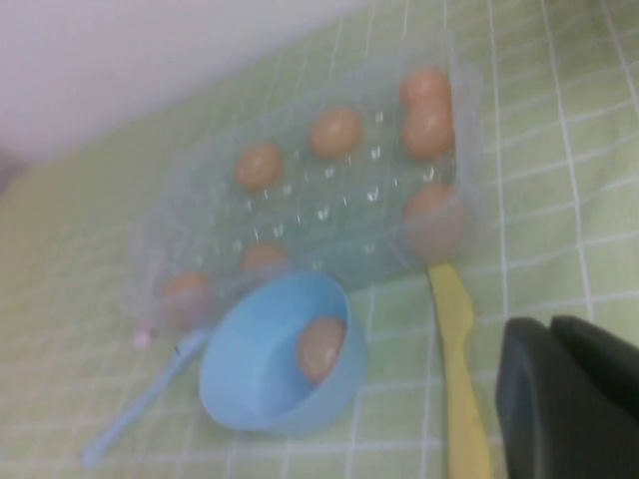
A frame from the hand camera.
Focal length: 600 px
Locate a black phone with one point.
I can't find the black phone in this picture.
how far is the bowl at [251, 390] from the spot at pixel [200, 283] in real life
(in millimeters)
137 mm
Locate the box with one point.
[301, 200]
